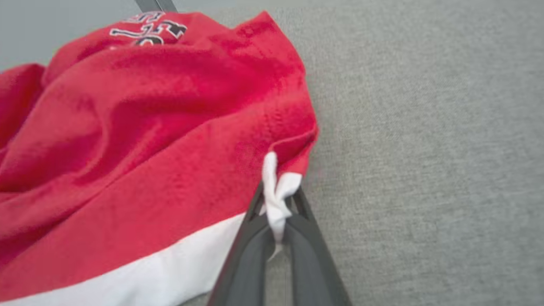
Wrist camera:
What's the as-the-crow-flies distance from pixel 439,47 to pixel 335,130?
[1] 4.4 cm
[2] 8.8 cm
=> [2]
Which of these two is further from the camera: pixel 439,47, pixel 363,154?
[1] pixel 363,154
[2] pixel 439,47
=> [2]
Guess how far pixel 452,196 is from the lens.
[1] 10.7 cm
[2] 7.5 cm
[3] 5.3 cm
=> [1]
Pixel 390,279 vs pixel 284,90: is the first one farther from the camera?
[1] No
[2] Yes
=> [1]
How far from the camera would you say pixel 335,130 is?
[1] 23.0 cm
[2] 4.8 cm
[3] 13.6 cm
[4] 8.0 cm
=> [3]
dist pixel 363,154 to pixel 452,196?
[1] 1.4 cm
[2] 2.8 cm
[3] 2.0 cm
[4] 4.0 cm
=> [4]
does the camera sit more than 6 cm from pixel 94,177
[1] Yes
[2] No
=> [1]
